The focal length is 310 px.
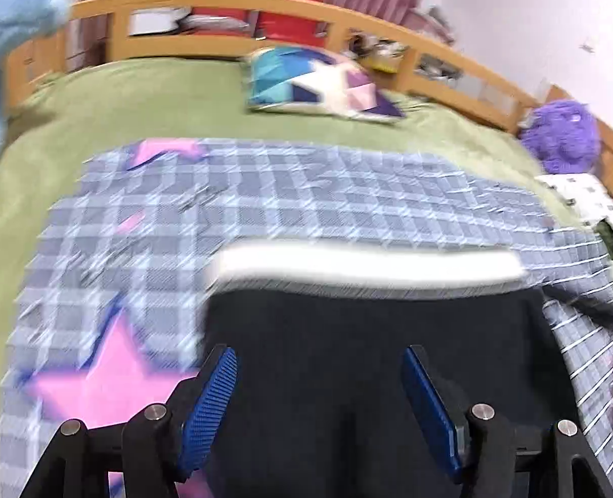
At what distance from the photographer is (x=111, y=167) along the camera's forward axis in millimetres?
348

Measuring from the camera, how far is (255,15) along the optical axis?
154.1 centimetres

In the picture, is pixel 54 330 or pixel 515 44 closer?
pixel 54 330

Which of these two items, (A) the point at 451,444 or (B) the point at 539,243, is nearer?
(A) the point at 451,444

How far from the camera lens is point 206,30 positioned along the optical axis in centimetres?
129.2

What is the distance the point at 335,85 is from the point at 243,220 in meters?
0.466

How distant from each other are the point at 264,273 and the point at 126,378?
129 millimetres

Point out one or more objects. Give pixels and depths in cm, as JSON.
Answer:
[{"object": "black pants", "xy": [375, 349], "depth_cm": 18.6}, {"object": "green bed", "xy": [132, 96], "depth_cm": 54.6}, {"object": "patterned pillow", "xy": [324, 84], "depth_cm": 60.9}, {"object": "purple plush toy", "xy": [562, 129], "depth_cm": 90.4}, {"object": "pink star", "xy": [106, 374], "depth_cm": 18.1}, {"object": "grey checked blanket", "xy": [324, 192], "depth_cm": 38.6}]

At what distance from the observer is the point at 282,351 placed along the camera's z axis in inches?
6.86

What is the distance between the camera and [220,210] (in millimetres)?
319

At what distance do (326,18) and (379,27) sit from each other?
0.170m

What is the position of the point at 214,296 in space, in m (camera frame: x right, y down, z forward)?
(-0.060, 0.030, 0.194)

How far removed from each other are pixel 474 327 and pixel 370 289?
3.65 inches

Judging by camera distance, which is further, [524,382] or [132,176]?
[132,176]

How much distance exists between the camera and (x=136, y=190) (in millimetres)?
318

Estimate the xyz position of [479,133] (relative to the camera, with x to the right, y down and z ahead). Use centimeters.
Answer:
(62.6, -43.7, 96.8)

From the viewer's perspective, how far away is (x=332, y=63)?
659mm

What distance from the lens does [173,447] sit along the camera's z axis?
60mm
